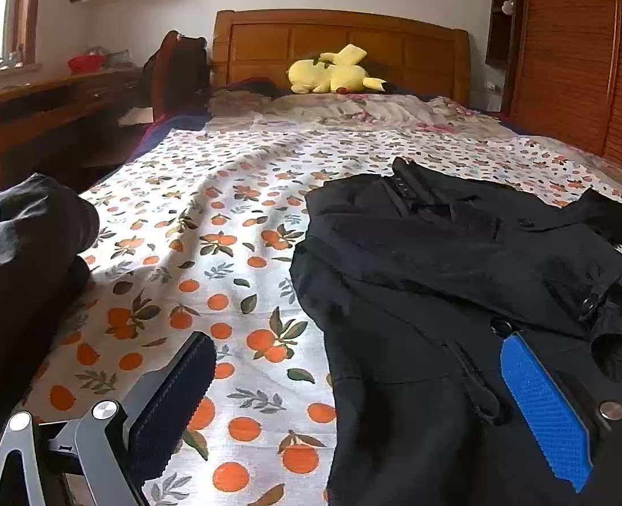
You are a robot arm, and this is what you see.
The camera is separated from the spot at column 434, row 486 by 140 mm.
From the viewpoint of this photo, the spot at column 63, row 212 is 273 mm away.
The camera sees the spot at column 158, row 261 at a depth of 368 mm.
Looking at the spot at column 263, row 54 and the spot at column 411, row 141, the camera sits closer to the spot at column 411, row 141.
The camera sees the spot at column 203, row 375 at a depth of 104 mm.
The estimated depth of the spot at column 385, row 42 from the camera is 1684 mm.
